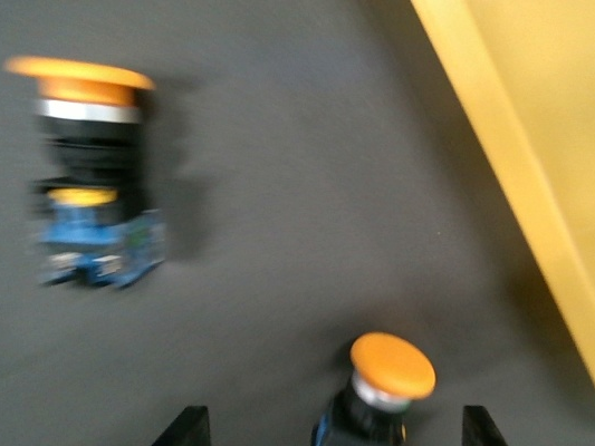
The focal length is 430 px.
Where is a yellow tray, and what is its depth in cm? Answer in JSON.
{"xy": [584, 95], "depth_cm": 18.0}
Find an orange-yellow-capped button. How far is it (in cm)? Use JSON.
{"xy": [391, 365], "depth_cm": 18.0}
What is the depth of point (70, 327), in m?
0.20
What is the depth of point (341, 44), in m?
0.17
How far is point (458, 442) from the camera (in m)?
0.23
